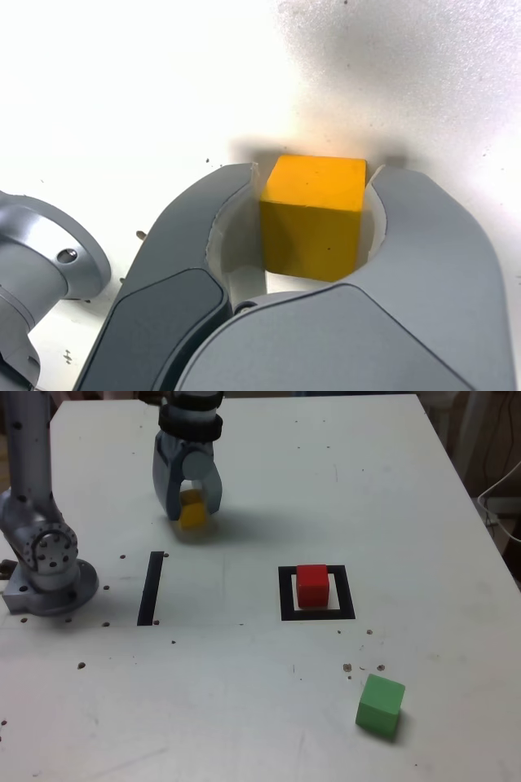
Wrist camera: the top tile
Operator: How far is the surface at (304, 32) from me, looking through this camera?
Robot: 12.2 cm
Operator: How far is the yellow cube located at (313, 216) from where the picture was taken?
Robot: 11.8 cm
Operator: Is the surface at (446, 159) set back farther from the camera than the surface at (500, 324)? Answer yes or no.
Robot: yes
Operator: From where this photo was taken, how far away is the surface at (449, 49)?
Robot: 11.2 cm
